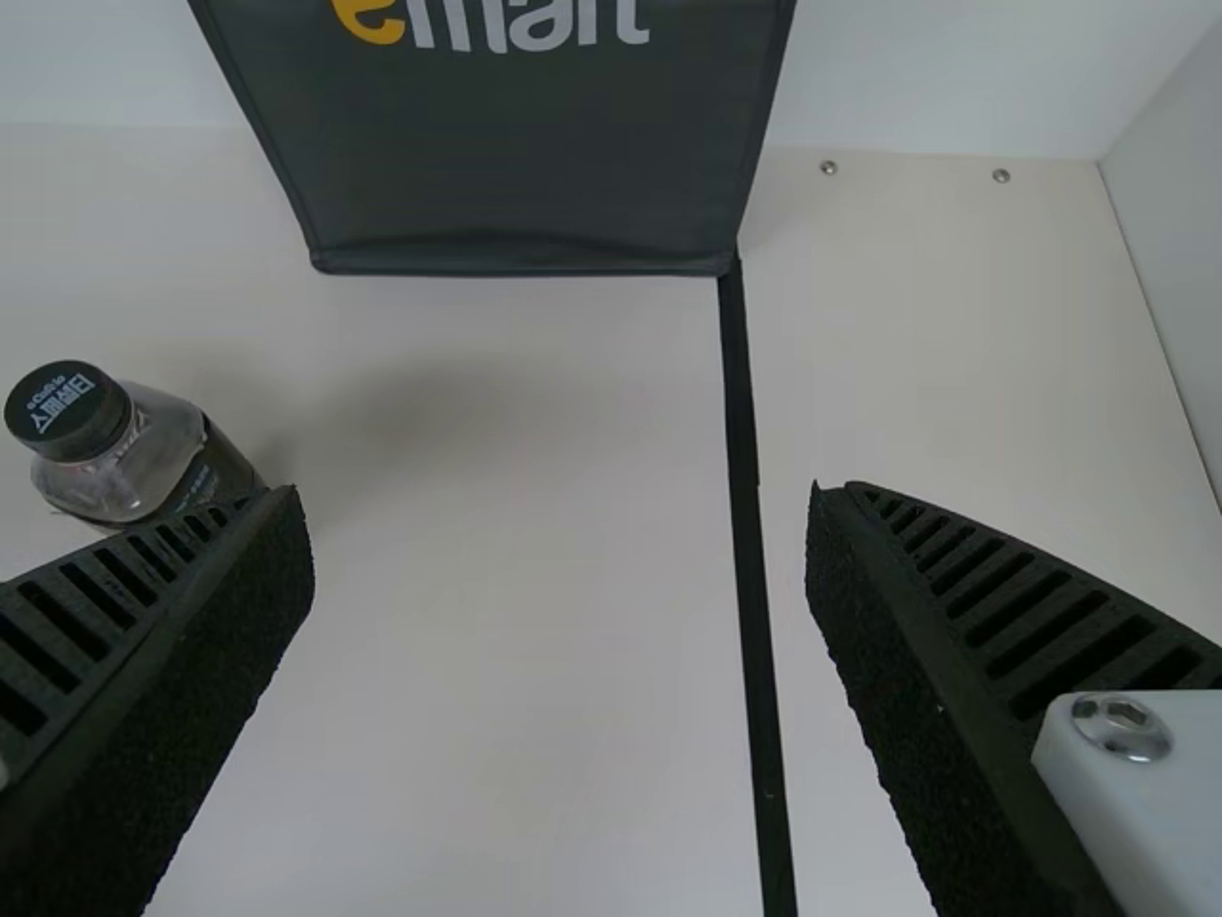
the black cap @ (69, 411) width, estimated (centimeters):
4.4
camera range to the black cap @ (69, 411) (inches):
11.6
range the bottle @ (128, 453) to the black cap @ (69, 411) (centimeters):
2.7
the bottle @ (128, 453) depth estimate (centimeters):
31.2
